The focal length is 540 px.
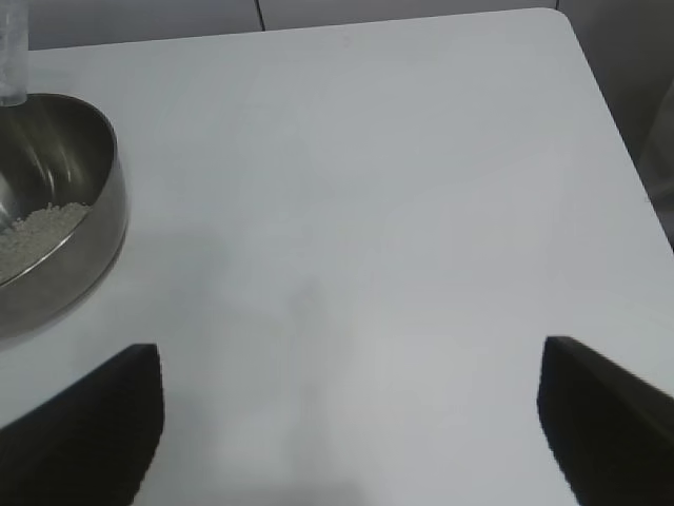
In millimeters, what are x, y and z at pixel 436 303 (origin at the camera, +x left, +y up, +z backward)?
(-64, -41, -359)

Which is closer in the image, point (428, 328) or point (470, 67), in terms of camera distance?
point (428, 328)

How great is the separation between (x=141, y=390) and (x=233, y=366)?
0.757 feet

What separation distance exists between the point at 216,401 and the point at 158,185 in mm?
201

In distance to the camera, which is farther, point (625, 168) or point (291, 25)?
point (291, 25)

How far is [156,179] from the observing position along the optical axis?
447mm

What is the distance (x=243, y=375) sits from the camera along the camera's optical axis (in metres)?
0.33

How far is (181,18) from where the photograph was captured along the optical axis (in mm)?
618

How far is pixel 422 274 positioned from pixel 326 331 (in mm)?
79

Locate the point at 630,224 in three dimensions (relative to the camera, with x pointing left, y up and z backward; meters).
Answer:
(-0.210, 0.013, -0.396)

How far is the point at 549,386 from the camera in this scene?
11.7 cm

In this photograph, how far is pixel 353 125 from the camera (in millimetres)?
485

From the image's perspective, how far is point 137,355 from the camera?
0.361ft

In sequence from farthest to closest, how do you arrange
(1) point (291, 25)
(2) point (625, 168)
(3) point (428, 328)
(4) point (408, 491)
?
(1) point (291, 25)
(2) point (625, 168)
(3) point (428, 328)
(4) point (408, 491)

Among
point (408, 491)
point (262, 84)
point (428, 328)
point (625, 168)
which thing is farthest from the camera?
point (262, 84)

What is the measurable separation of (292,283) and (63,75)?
1.185ft

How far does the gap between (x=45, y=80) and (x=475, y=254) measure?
0.46 meters

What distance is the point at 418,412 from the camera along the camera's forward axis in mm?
311

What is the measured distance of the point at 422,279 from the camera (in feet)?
1.22

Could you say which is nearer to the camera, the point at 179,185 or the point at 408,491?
the point at 408,491

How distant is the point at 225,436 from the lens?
0.31 metres

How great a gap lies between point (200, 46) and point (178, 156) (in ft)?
0.58

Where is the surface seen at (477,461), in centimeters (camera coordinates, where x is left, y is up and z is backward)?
(-7.4, -11.8, -29.3)
